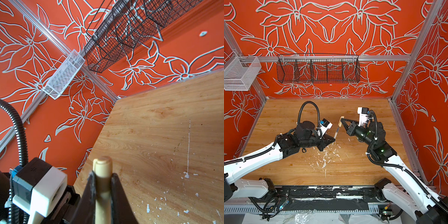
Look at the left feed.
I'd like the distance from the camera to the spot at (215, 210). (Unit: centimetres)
28.2
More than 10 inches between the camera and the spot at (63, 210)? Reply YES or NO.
NO.
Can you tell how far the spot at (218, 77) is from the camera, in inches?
18.0
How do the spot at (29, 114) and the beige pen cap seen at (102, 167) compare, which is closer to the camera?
beige pen cap seen at (102, 167)
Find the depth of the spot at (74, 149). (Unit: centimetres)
78.5
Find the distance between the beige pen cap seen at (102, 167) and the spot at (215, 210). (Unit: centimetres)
33.6
